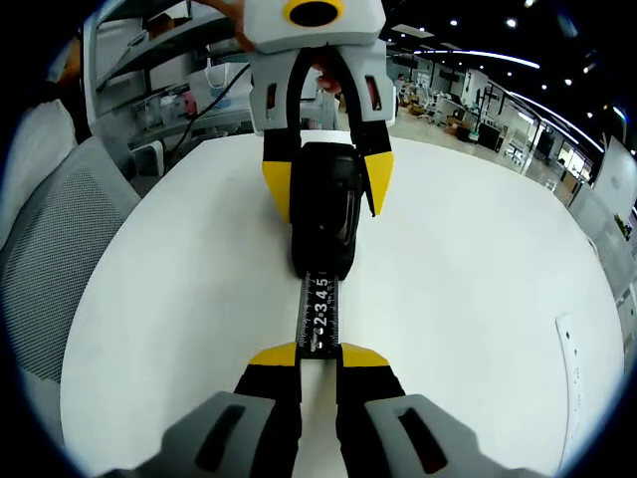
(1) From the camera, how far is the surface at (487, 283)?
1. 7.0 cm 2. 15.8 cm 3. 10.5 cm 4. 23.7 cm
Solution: 2. 15.8 cm
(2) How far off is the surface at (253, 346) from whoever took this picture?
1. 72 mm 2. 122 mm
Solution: 2. 122 mm
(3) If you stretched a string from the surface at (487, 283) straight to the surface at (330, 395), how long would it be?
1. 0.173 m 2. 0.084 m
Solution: 1. 0.173 m
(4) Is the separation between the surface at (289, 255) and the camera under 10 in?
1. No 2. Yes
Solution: 2. Yes
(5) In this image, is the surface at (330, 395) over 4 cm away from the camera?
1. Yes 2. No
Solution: 1. Yes
